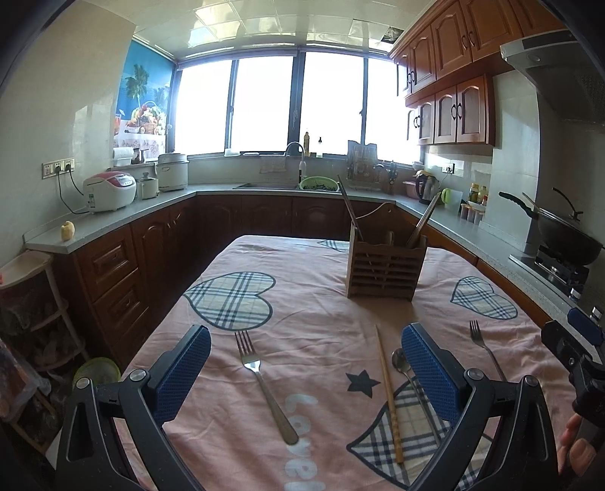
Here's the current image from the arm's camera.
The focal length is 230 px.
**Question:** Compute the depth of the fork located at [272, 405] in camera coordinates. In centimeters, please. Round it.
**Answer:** Estimated at 23 centimeters.

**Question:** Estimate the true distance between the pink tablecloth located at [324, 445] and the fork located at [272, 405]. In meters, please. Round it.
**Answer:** Looks like 0.08 meters.

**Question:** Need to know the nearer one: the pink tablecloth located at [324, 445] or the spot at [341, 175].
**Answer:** The pink tablecloth located at [324, 445], it seems.

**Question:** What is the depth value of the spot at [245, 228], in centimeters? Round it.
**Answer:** Its depth is about 162 centimeters.

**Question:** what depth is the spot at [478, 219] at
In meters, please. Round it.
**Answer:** The depth is 1.05 meters.

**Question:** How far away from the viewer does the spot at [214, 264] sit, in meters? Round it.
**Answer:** 0.55 meters from the camera.

